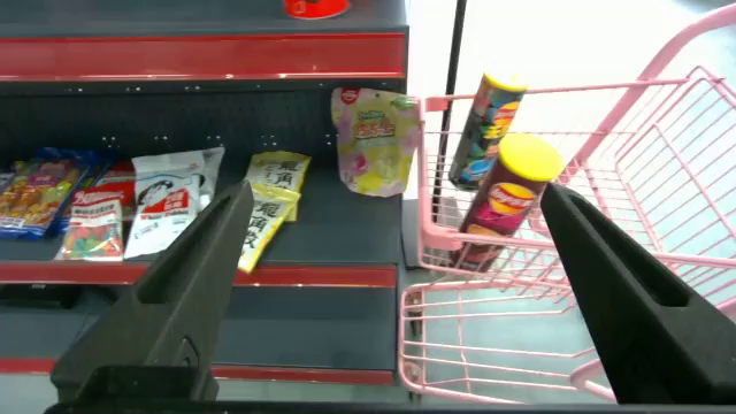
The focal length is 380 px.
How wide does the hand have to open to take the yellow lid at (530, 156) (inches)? 2.7 in.
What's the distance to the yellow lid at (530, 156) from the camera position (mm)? 401 mm.
